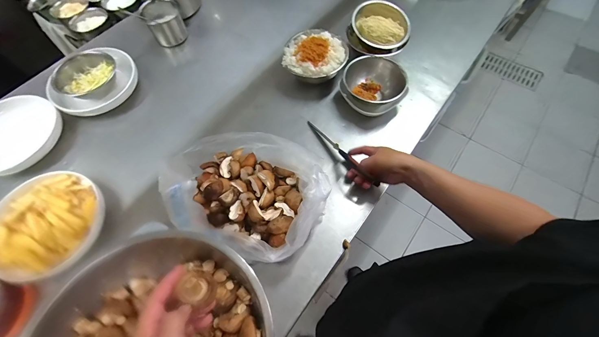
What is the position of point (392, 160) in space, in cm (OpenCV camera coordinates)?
(17.9, -1.5, 52.6)

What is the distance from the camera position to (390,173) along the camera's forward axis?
538 mm

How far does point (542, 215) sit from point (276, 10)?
39.14 inches

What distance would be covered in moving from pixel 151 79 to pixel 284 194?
603 mm

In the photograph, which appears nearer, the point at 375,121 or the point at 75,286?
the point at 75,286

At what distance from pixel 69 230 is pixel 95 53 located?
0.466 meters

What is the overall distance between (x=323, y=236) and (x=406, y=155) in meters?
0.233

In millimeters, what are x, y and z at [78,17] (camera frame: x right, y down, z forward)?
(-747, -510, 920)

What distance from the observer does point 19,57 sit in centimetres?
158.5

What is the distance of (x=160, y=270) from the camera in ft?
1.563

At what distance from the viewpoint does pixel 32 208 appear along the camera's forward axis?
581 millimetres

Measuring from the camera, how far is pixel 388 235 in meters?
1.417

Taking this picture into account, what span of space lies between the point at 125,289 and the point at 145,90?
0.583m

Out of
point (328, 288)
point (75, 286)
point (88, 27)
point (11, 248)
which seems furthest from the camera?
point (328, 288)

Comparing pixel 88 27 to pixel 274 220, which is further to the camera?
pixel 88 27

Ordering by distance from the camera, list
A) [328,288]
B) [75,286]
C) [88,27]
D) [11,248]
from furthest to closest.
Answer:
[328,288] → [88,27] → [11,248] → [75,286]

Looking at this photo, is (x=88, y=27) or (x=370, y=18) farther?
(x=88, y=27)

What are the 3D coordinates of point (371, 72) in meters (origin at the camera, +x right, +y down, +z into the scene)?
(0.188, -0.252, 0.713)

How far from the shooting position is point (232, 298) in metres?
0.421

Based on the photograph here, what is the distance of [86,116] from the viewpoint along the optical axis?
0.739m

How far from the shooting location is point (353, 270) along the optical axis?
137.0 cm

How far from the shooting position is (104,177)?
0.666 metres

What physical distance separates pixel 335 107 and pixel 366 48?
0.173 meters
